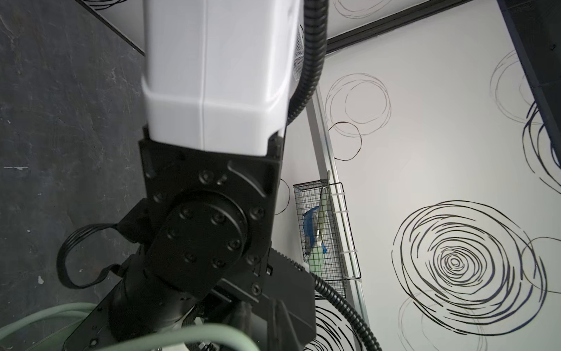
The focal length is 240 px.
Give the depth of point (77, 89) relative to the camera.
The depth is 39.0 centimeters.
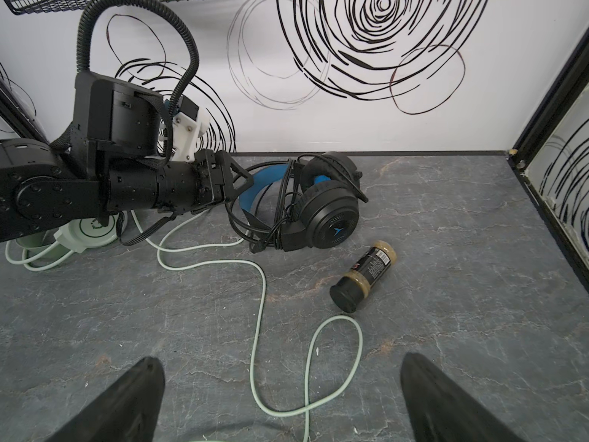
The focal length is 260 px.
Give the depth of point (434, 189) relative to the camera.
The depth is 48.0 centimeters.
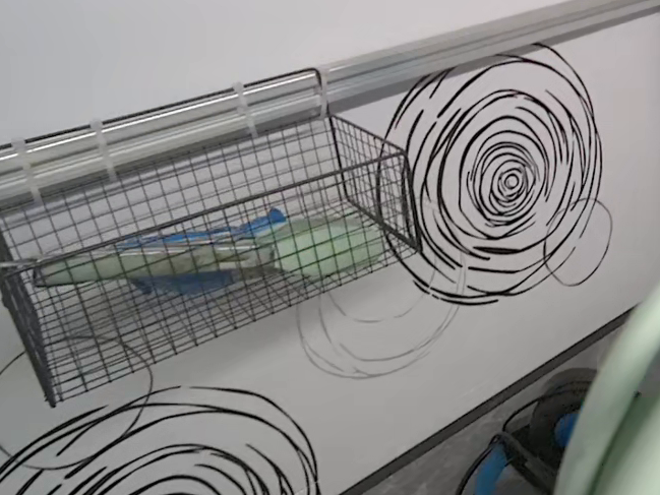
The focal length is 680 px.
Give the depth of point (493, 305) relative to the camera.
The depth is 86.2 centimeters.
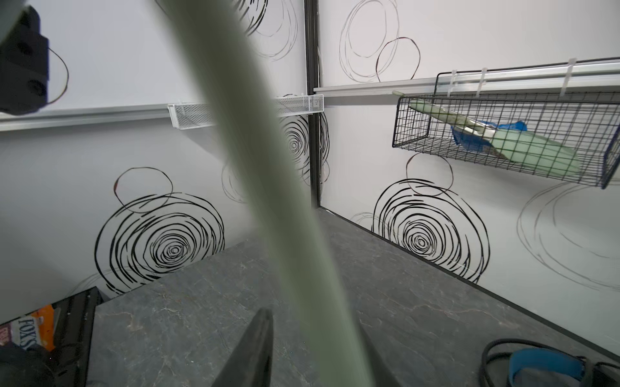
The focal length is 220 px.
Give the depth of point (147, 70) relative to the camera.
The depth is 50.2 centimeters.
